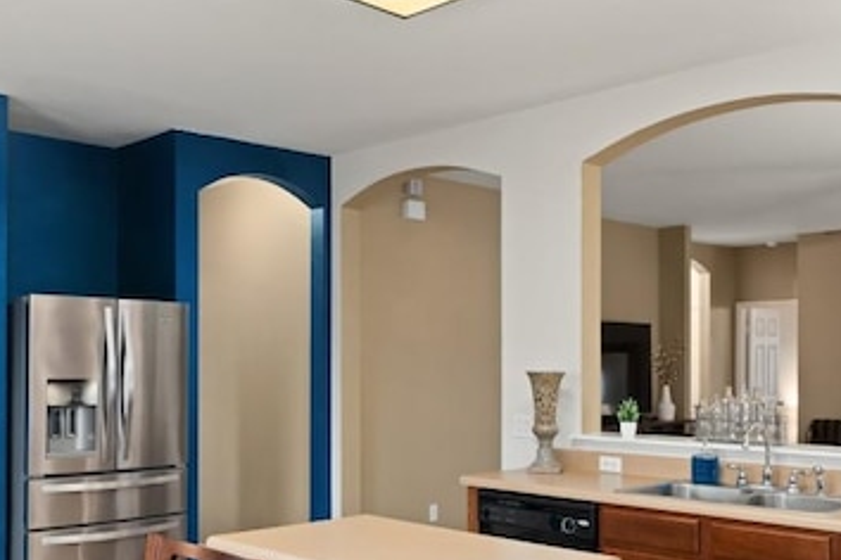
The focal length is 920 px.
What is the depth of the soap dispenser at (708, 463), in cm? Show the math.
Edge pixels: (706, 442), (706, 485)
Actual size ≈ 17.2 cm
Size in pixels = 485 - 442 = 43 px
Depth = focal length · actual size / size in pixels = 920 · 17.2 / 43 = 368.0 cm
